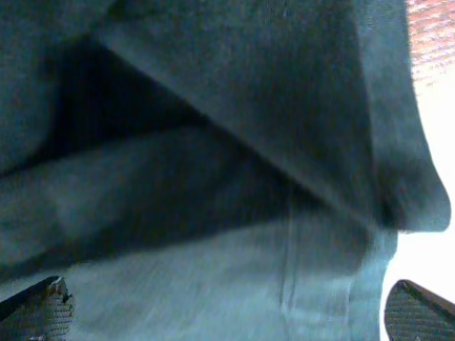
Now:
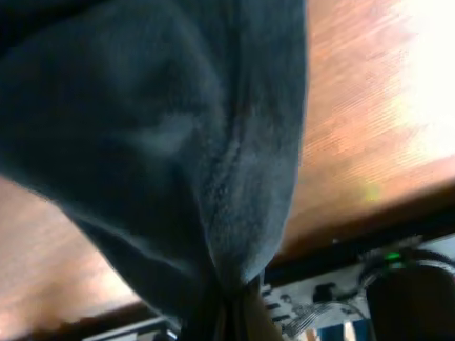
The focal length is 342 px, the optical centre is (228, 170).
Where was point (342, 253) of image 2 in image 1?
out of view
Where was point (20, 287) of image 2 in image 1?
out of view
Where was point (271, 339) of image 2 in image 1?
on the gripper
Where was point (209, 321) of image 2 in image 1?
on the gripper
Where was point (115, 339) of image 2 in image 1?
out of view
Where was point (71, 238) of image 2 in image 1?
out of view
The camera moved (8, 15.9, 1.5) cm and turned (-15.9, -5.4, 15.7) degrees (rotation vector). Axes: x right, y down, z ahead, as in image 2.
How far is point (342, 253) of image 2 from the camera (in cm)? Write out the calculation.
Match in image 1: out of view, so can't triangulate
Depth by eye ~ 27.0 cm
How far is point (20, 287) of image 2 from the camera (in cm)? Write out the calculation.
Match in image 1: out of view, so can't triangulate
Depth by eye ~ 37.5 cm
